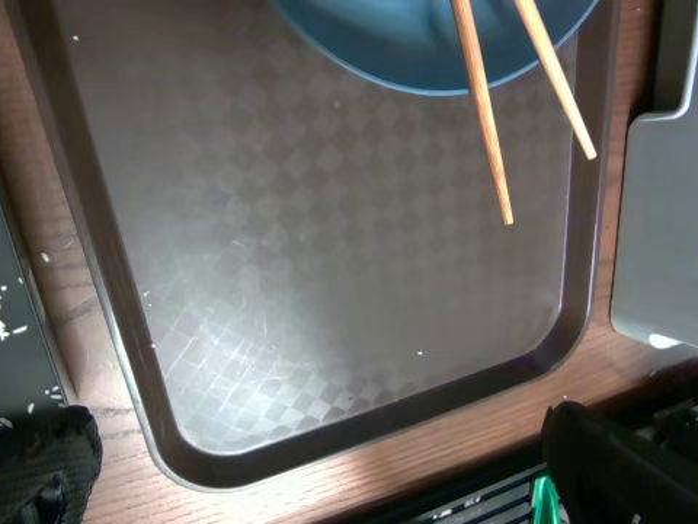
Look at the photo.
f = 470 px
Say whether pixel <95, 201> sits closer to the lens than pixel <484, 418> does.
yes
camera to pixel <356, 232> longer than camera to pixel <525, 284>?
no
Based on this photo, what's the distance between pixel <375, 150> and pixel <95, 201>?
0.141 m
